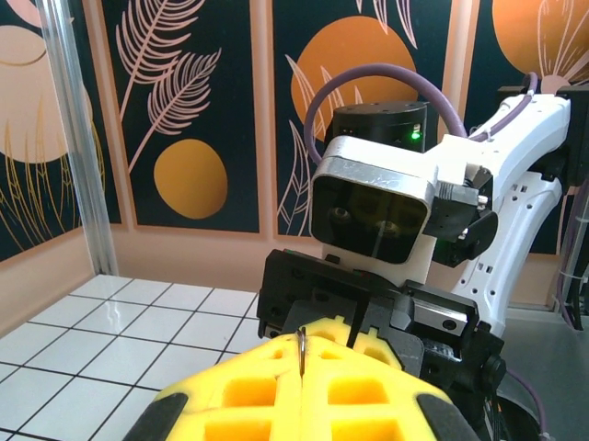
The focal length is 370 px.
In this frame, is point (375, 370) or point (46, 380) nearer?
point (375, 370)

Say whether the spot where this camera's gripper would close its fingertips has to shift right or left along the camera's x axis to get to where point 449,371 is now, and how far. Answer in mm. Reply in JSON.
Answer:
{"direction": "right", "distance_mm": 72}

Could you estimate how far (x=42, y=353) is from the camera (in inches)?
23.58

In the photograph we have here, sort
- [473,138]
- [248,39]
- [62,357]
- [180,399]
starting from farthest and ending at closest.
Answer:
[248,39] → [62,357] → [473,138] → [180,399]

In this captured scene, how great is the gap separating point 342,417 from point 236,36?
2.453 ft

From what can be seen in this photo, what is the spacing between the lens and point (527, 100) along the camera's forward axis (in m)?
0.379

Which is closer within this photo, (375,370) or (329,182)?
(375,370)

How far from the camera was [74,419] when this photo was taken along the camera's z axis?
0.475m

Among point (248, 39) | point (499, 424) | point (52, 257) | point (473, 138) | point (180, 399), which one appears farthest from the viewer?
point (52, 257)

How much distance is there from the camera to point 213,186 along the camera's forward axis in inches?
31.54

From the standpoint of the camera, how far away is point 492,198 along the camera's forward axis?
11.86 inches

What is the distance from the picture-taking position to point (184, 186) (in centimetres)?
81.6

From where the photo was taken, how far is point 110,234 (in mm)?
896

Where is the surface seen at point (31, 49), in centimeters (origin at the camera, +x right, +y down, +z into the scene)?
(-51.6, -34.3, 71.2)

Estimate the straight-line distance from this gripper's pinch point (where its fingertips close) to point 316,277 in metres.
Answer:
0.074

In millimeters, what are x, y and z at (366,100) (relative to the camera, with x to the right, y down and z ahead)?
(136, -224, 667)

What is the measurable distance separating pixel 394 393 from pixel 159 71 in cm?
81.3

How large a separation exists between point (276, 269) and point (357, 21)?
612 mm

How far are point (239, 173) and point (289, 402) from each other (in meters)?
0.738

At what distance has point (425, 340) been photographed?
17.4 cm

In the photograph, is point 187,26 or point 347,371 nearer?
point 347,371

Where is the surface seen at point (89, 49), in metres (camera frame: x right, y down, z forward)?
(-0.427, -0.365, 0.757)

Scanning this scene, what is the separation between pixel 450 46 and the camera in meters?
0.623

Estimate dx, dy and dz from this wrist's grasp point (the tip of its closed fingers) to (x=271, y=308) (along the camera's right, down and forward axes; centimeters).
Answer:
(-1.2, 0.9, 9.1)

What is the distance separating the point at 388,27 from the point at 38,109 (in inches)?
27.64

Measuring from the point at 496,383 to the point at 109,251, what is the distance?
85.5 centimetres

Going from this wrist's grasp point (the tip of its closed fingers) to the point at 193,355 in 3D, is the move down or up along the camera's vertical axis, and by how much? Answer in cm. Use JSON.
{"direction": "down", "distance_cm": 18.4}
